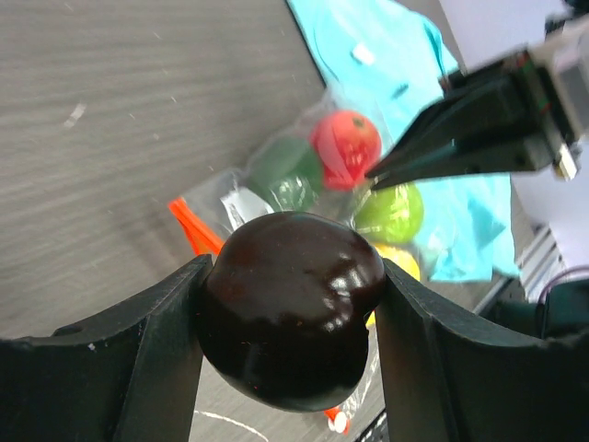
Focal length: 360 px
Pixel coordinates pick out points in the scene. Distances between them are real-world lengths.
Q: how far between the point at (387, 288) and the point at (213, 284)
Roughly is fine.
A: approx 6 cm
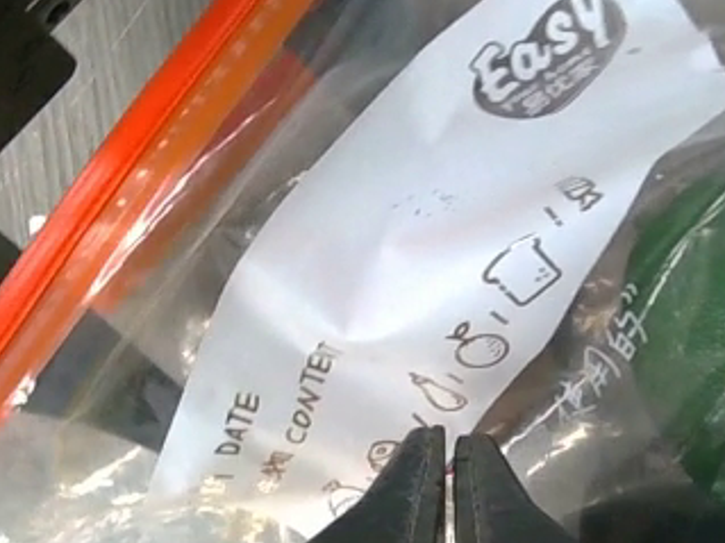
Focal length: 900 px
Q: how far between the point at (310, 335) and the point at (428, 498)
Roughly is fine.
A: approx 5 cm
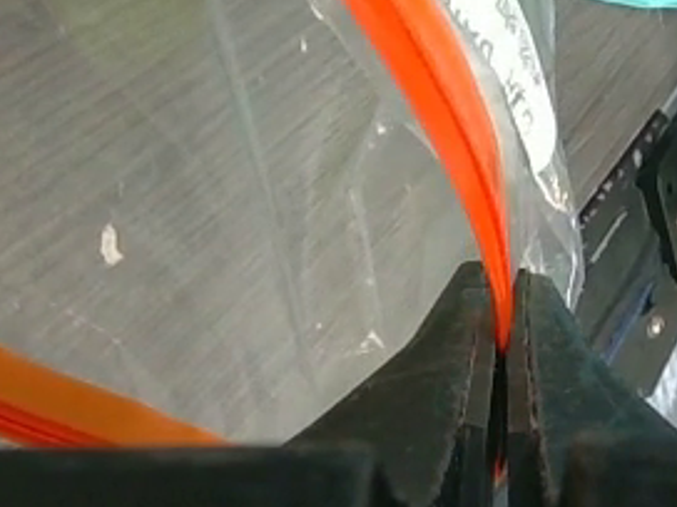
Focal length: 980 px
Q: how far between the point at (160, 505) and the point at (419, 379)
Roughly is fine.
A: approx 6 cm
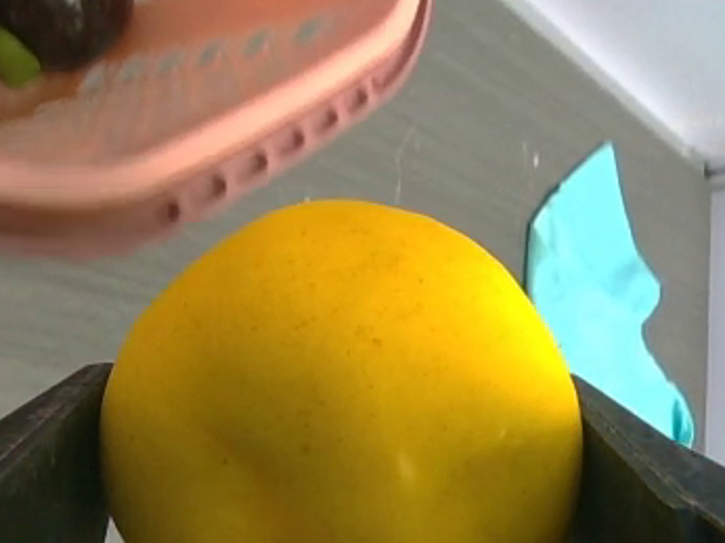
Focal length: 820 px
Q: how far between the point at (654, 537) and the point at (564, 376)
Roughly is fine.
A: approx 3 cm
